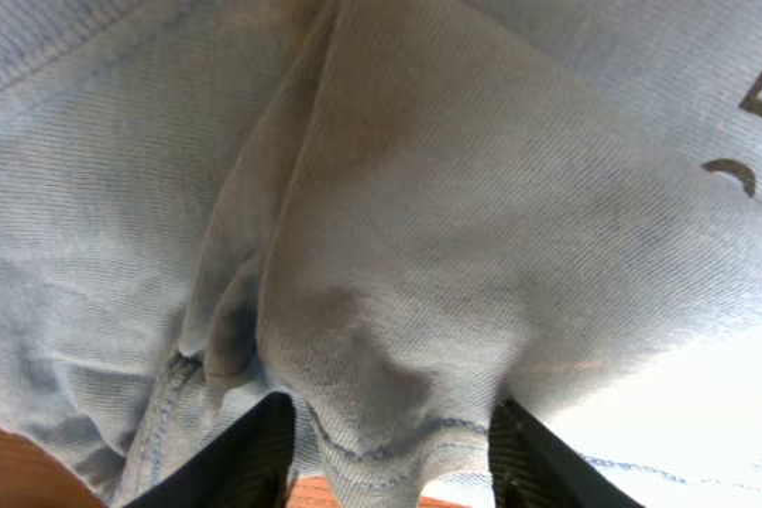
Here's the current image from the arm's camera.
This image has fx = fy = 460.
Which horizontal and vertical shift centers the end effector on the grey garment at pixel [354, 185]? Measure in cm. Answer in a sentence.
Translate 0.5cm to the left and 5.0cm up.
